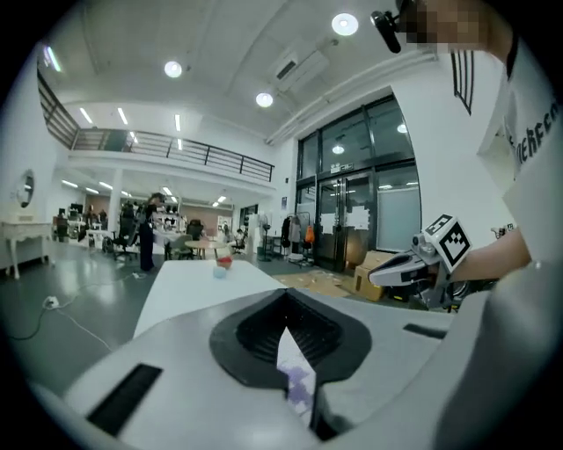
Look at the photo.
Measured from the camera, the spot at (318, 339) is 0.068 metres away.
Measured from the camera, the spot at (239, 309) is 0.072 metres away.
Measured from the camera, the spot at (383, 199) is 3.796 metres away.
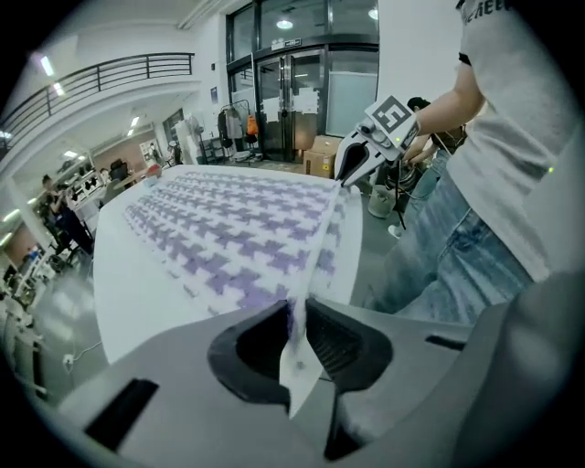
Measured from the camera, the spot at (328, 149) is 3.754 metres away.
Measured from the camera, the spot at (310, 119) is 3.867 metres away.
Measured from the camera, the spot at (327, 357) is 0.075 metres away.
